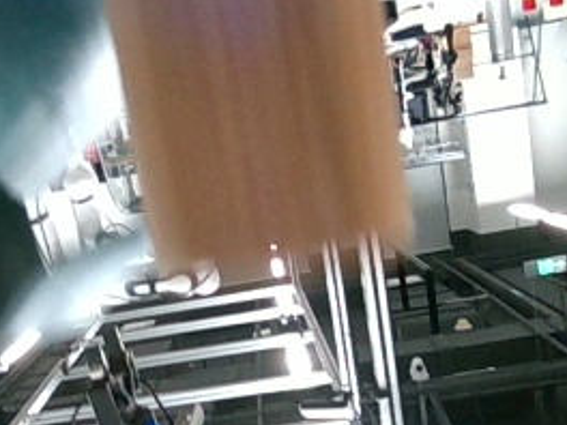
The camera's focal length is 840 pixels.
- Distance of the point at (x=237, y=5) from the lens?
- approximately 6.6 centimeters
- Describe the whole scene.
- The view is tilted or upside down, showing an indoor workspace with a dark ceiling, bright lights and silver metal framing. A large, blurry brown object fills the upper middle of the view. Equipment and a white wall area are visible at the upper right.
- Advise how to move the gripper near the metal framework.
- Move slowly and avoid hitting the bars.
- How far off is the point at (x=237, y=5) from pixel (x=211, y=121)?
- approximately 0.9 centimeters
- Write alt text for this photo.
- A blurry brown object close to the camera in a workspace with silver metal frames and bright lights.
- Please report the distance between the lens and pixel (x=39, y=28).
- approximately 11.5 centimeters
